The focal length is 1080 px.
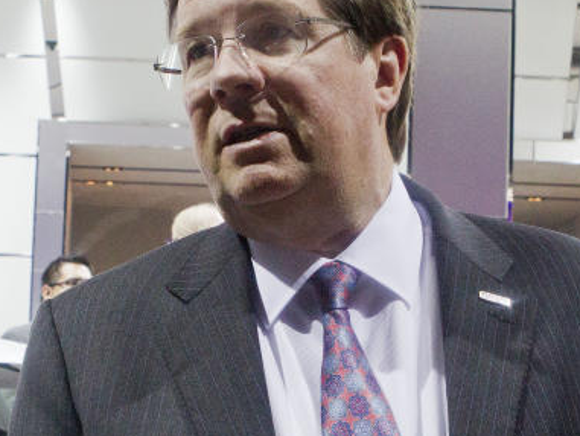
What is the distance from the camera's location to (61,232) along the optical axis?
11.9 meters

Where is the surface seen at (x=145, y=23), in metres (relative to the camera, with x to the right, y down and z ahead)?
(-1.55, -2.08, 12.02)

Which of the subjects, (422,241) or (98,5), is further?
(98,5)

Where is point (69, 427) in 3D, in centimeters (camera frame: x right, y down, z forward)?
(-23, 22, 114)

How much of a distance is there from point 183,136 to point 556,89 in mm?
4489

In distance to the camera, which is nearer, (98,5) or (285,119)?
(285,119)

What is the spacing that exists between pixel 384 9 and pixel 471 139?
3880 mm

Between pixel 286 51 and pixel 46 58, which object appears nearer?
pixel 286 51

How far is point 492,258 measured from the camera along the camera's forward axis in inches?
49.2

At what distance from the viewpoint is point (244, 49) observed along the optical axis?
123cm

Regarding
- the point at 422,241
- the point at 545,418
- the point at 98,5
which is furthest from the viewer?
the point at 98,5

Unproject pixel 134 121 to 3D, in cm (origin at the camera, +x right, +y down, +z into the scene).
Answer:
(-168, -103, 1198)

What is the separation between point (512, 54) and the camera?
515 centimetres

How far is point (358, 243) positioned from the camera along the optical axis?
4.09ft

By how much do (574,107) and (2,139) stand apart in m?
6.61

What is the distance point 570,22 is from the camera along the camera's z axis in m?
12.7

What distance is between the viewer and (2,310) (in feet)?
38.7

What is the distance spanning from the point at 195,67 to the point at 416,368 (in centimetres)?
43

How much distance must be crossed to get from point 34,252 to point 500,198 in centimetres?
762

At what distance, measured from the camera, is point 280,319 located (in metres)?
1.23

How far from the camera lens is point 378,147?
1.32m

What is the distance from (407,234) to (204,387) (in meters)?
0.33

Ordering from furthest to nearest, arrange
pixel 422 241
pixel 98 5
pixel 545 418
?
pixel 98 5 > pixel 422 241 > pixel 545 418
